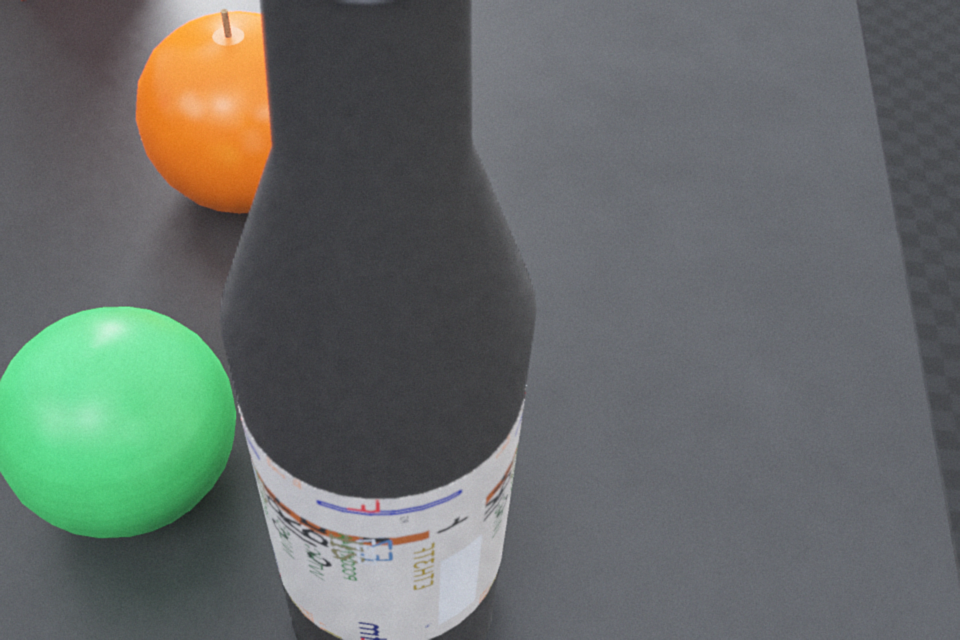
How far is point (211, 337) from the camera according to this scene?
1.177 ft

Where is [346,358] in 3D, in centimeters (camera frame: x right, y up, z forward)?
(-2.2, -0.6, 16.8)

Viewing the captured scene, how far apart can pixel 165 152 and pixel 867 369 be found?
260mm

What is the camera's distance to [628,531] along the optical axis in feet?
1.049

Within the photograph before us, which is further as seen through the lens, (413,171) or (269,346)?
(269,346)

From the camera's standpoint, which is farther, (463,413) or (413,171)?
(463,413)

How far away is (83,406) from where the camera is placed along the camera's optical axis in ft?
0.867

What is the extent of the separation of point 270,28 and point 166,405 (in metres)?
0.159

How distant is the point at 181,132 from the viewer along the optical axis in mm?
349

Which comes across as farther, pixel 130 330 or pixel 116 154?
pixel 116 154

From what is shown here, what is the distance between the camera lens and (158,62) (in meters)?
0.355

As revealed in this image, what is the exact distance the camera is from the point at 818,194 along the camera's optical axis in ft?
1.377

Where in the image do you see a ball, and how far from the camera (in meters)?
[114, 422], 0.265 meters

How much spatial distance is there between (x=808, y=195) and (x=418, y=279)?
0.299 m

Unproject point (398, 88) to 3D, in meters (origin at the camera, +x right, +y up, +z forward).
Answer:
(-0.011, 0.031, 0.137)

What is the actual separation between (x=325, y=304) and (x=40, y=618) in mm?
187

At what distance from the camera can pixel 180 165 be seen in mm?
356

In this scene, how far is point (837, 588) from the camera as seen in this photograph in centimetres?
31.1
